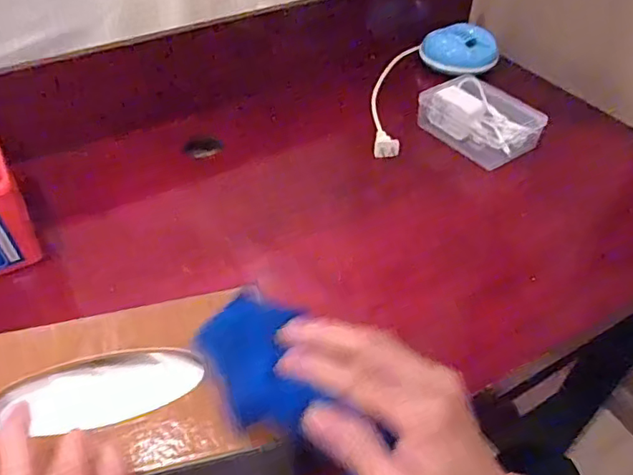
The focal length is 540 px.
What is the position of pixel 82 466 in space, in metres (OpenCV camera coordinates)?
(-0.122, 0.119, 0.274)

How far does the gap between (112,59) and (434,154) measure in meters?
0.396

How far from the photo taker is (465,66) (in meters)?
0.796

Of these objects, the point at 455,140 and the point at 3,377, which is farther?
the point at 455,140

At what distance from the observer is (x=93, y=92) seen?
24.83 inches

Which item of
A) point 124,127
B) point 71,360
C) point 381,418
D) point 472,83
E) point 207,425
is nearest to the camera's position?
point 381,418

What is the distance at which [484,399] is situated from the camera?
67.6 cm

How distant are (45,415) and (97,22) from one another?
590 millimetres

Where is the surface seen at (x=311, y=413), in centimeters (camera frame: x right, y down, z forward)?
(-0.2, 9.5, 28.7)

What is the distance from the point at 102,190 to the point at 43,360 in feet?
0.986

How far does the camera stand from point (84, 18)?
0.734m

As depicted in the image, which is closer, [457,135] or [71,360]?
[71,360]

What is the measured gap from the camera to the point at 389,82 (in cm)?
78.8

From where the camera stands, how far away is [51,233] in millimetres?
623

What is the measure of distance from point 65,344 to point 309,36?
47.3 cm

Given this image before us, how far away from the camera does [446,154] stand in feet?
2.208

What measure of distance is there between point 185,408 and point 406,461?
0.147m

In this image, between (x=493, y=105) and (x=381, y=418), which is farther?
(x=493, y=105)

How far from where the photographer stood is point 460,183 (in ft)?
2.252

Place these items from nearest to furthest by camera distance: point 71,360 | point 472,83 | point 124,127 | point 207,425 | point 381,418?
1. point 381,418
2. point 207,425
3. point 71,360
4. point 124,127
5. point 472,83

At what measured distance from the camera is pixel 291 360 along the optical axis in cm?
30.2

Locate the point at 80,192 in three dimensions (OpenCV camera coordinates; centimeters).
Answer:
(-27.8, -5.3, 63.2)

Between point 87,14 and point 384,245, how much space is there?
19.94 inches
